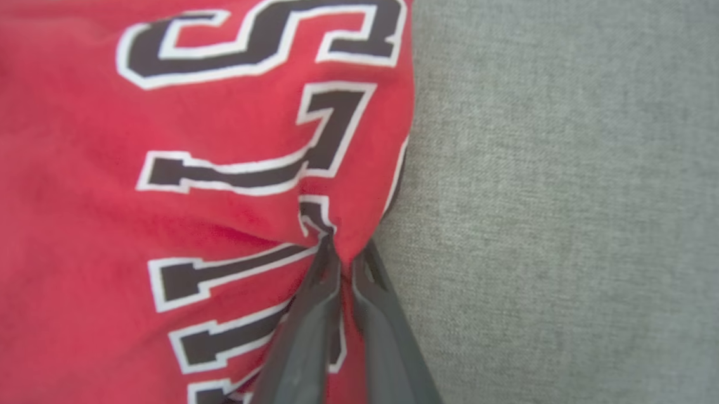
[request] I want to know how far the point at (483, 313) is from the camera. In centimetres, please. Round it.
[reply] approx. 9cm
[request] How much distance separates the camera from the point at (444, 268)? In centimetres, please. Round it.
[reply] approx. 10cm
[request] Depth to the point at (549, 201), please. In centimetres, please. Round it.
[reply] approx. 10cm
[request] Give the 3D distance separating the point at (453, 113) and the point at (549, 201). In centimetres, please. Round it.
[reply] approx. 4cm
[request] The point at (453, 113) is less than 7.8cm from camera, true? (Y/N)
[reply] N
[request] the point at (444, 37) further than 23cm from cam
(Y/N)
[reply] N
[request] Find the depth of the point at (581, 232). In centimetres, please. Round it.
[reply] approx. 10cm
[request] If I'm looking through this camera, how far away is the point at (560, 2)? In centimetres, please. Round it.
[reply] approx. 11cm
